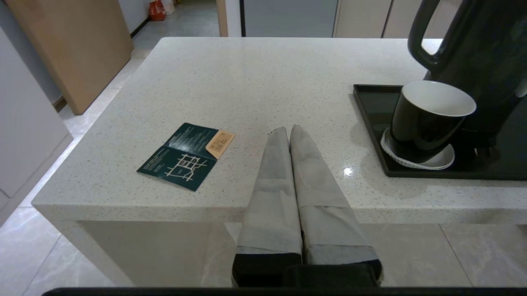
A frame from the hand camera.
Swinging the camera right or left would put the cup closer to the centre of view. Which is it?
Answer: Right.
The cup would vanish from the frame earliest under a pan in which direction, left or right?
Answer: Left.
